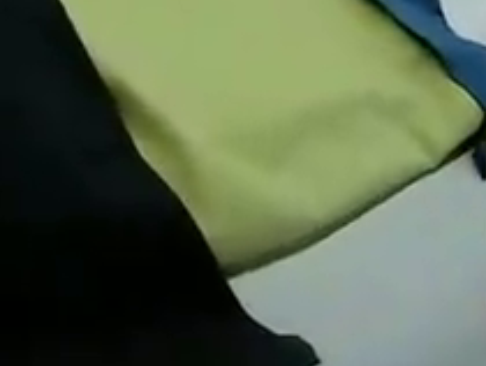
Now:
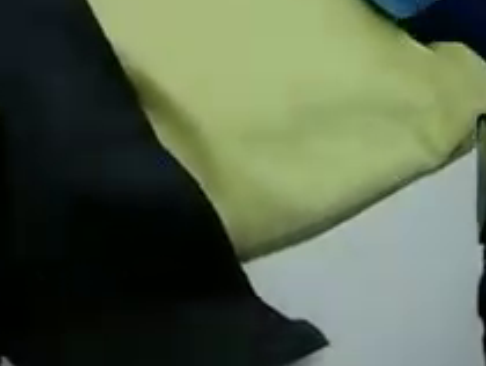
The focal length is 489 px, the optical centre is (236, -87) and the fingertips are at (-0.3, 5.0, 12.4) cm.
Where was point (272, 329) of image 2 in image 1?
[262, 347]
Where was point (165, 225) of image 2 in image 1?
[146, 240]
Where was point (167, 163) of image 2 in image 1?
[147, 174]
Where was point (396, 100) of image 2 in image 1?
[392, 100]
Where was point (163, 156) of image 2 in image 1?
[142, 167]
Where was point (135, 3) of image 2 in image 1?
[114, 5]
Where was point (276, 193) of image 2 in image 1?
[263, 203]
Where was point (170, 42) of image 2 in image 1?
[151, 46]
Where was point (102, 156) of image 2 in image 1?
[79, 169]
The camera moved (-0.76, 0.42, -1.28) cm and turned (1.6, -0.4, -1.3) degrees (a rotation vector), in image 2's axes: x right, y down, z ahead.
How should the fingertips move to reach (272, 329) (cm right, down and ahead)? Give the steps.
In image 1: (262, 347)
Lens distortion: too large to triangulate
Depth by eye ~ 13.2 cm
Right of the camera ~ 1.3 cm
Down from the camera ~ 15.5 cm
Offset = (right, down, depth) - fingertips = (1.3, 15.5, 13.2) - (-0.3, 5.0, 12.4) = (1.6, 10.5, 0.8) cm
Between the fingers? no
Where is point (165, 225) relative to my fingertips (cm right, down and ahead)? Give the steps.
In image 1: (146, 240)
Lens distortion: too large to triangulate
Depth by eye ~ 14.6 cm
Right of the camera ~ -2.5 cm
Down from the camera ~ 11.0 cm
Offset = (right, down, depth) - fingertips = (-2.5, 11.0, 14.6) - (-0.3, 5.0, 12.4) = (-2.2, 6.0, 2.2) cm
Between the fingers? no
